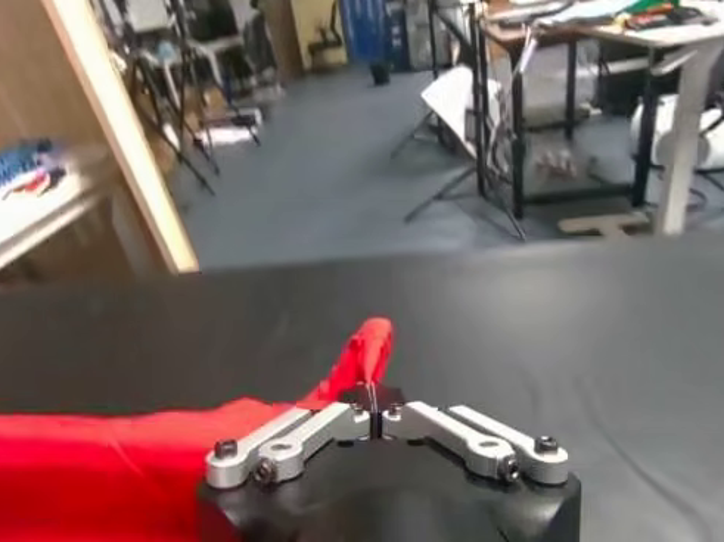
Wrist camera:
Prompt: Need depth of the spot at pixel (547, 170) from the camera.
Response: About 2.51m.

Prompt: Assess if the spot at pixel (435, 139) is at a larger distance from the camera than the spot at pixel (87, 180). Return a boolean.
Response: True

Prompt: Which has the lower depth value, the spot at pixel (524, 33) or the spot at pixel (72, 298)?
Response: The spot at pixel (72, 298), it seems.

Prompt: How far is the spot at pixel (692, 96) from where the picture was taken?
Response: About 1.25m from the camera.

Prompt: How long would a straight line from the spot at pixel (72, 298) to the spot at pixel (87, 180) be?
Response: Around 0.59m.

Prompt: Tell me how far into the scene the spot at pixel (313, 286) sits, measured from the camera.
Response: I'd estimate 0.44m.

